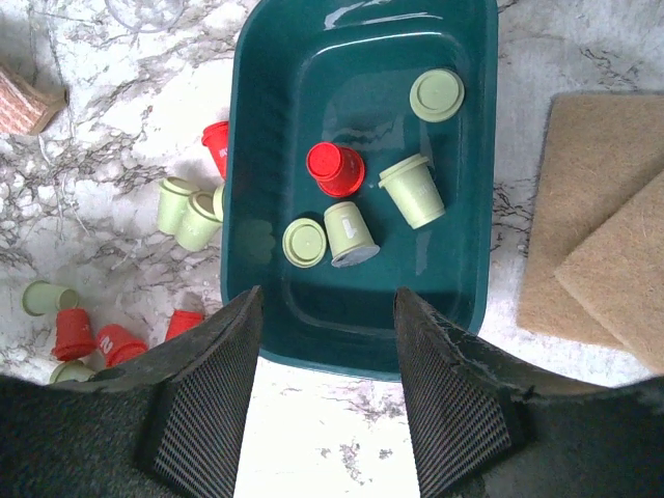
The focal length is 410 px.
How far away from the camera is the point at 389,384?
0.956ft

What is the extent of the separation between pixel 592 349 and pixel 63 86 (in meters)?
0.536

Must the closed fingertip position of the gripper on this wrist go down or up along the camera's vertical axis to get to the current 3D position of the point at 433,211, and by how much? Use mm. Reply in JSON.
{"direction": "up", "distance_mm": 44}

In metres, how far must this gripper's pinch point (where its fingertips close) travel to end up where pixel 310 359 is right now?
0.107

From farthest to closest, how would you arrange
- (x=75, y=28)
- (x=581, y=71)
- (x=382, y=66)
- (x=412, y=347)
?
(x=75, y=28) → (x=382, y=66) → (x=581, y=71) → (x=412, y=347)

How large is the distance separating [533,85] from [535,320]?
5.95 inches

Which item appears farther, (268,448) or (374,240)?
(268,448)

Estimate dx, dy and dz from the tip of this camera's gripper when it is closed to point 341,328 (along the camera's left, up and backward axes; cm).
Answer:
(-1.1, -3.8, -15.0)

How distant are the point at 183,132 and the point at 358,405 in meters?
0.278

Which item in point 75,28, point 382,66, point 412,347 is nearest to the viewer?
point 412,347

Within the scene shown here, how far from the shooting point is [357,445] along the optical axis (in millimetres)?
299

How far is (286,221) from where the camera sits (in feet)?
1.041

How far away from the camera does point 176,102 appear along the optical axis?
0.371 m

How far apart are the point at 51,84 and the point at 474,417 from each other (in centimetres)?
53.6

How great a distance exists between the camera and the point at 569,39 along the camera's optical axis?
25.6 cm

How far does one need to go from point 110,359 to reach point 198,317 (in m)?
0.087

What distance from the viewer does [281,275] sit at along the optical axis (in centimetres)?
31.5

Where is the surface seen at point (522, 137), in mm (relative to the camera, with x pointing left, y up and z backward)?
(-123, 75, -265)

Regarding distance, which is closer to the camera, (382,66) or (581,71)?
(581,71)

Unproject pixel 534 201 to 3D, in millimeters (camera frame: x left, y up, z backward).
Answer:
(-129, 32, -261)

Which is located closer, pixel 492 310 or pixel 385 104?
pixel 492 310

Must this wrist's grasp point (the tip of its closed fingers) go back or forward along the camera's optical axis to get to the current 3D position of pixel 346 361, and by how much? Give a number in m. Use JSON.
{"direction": "forward", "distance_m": 0.093}

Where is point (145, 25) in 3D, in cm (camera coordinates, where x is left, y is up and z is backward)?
(18.2, 21.8, -38.8)

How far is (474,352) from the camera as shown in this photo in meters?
0.088

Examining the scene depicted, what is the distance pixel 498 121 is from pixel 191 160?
0.254 metres

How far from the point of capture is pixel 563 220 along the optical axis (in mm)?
247

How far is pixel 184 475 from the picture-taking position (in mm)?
72
